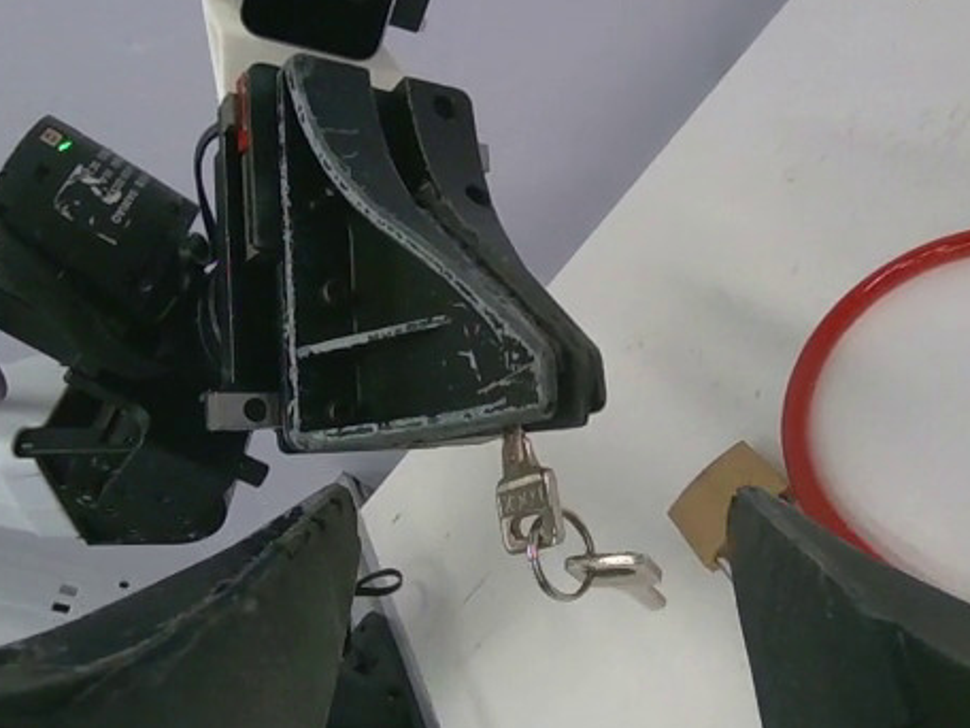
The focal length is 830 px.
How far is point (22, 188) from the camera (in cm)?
24.1
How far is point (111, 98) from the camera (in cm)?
60.6
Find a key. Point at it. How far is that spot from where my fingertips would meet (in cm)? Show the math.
Where the fingertips would meet: at (544, 504), depth ≈ 14.9 cm
Key: at (528, 490), depth ≈ 16.6 cm
Forward = object depth - fingertip depth = 16.6 - 14.9 = 1.7 cm
Right of the fingertips ≈ -0.3 cm
Down from the fingertips ≈ -0.1 cm
Total distance = √(forward² + right² + down²) = √(1.7² + (-0.3)² + (-0.1)²) = 1.7 cm
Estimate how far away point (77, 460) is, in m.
0.30
